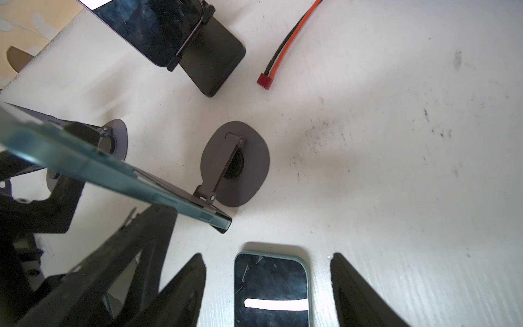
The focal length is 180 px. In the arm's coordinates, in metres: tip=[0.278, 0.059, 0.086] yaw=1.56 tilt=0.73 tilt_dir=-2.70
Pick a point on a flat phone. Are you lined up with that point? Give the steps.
Flat phone: at (271, 282)
Spot straight below the gripper: (297, 233)
Offset right in the picture ~ -0.023 m
Offset up in the picture ~ -0.039 m
Picture right, in the arm's axes = (cos(yaw), sin(yaw)) = (cos(1.56), sin(1.56)) = (0.011, 1.000)
Picture up, in the arm's axes = (-sin(yaw), cos(yaw)) = (-1.000, 0.011)
Move = offset right * picture right + offset up * picture up = -0.023 * (0.011, 1.000) + (-0.039) * (-1.000, 0.011) = (0.039, -0.023) m
Goal = tip + move = (0.278, 0.059) + (0.039, -0.023) = (0.317, 0.036) m
Length of the move = sqrt(0.039**2 + (-0.023)**2) = 0.045 m
Lined up (within 0.02 m)? 0.045 >= 0.02, so no
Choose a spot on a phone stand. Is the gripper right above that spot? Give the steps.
Phone stand: at (240, 169)
Spot straight below the gripper: (297, 233)
Offset right in the picture ~ -0.057 m
Offset up in the picture ~ 0.056 m
Picture right, in the arm's axes = (cos(yaw), sin(yaw)) = (cos(1.56), sin(1.56)) = (0.011, 1.000)
Picture up, in the arm's axes = (-sin(yaw), cos(yaw)) = (-1.000, 0.011)
Move = offset right * picture right + offset up * picture up = -0.057 * (0.011, 1.000) + 0.056 * (-1.000, 0.011) = (-0.057, -0.056) m
Goal = tip + move = (0.278, 0.059) + (-0.057, -0.056) = (0.221, 0.003) m
Length of the move = sqrt((-0.057)**2 + (-0.056)**2) = 0.080 m
Lined up (within 0.02 m)? 0.080 >= 0.02, so no
